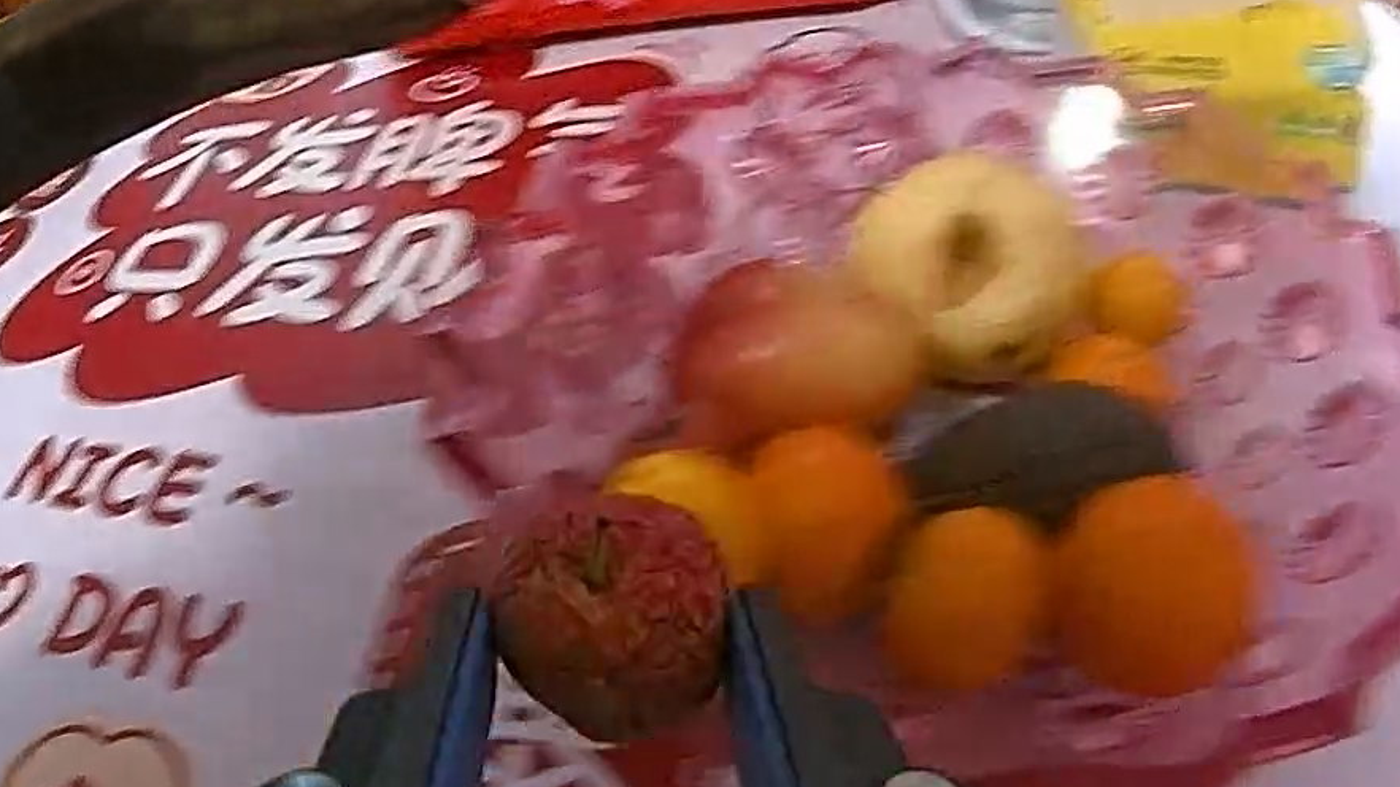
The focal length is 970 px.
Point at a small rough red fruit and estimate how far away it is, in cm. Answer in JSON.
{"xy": [607, 602], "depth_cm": 10.8}
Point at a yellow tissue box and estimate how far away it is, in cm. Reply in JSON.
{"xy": [1286, 65], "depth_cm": 31.7}
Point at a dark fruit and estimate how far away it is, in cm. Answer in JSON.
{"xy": [1048, 445], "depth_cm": 20.3}
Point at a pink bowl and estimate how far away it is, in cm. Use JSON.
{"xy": [1313, 380], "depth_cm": 22.2}
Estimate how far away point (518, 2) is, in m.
0.50
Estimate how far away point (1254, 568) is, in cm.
16.1
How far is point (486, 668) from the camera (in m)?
0.11
